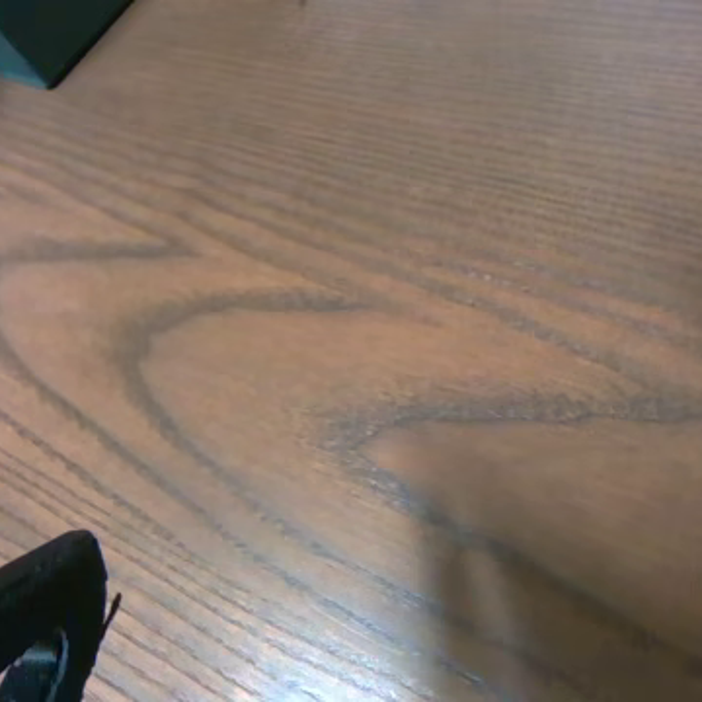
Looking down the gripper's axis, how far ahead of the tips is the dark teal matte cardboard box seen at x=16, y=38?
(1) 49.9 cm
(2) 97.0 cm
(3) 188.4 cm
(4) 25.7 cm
4
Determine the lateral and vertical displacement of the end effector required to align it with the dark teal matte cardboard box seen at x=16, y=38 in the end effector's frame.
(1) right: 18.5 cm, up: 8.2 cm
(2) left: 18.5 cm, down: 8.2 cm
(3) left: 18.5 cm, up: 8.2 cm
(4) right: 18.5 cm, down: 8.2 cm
3
